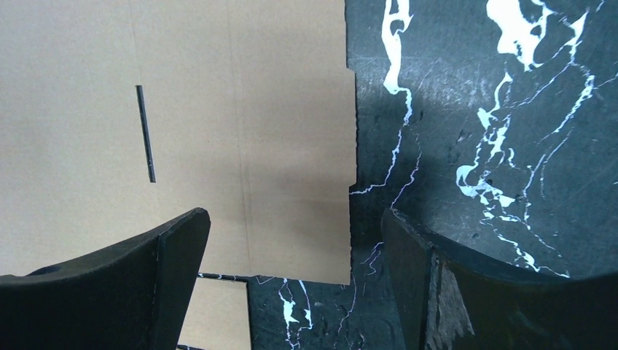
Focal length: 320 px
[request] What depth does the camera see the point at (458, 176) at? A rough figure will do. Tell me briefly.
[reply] 159mm or so.
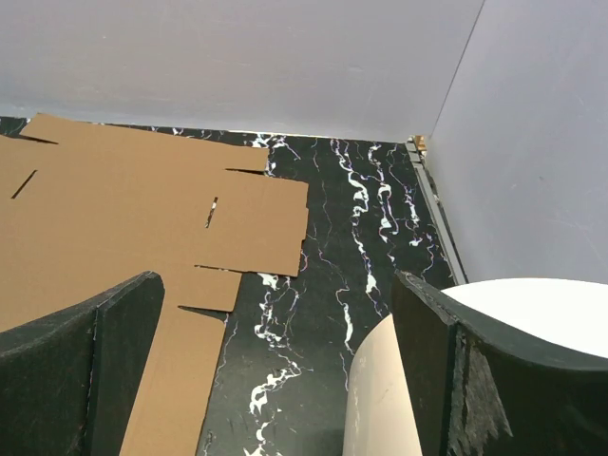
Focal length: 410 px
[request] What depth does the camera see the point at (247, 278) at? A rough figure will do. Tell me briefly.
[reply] 487mm or so.
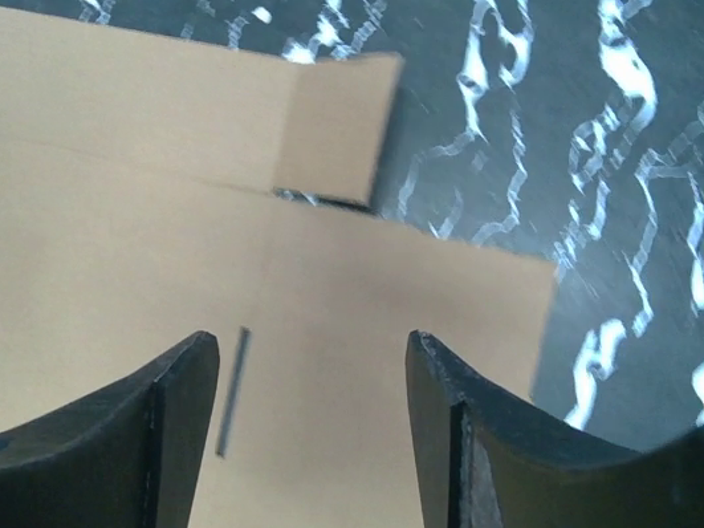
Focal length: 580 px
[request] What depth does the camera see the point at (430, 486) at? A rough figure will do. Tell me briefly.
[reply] 115mm or so.
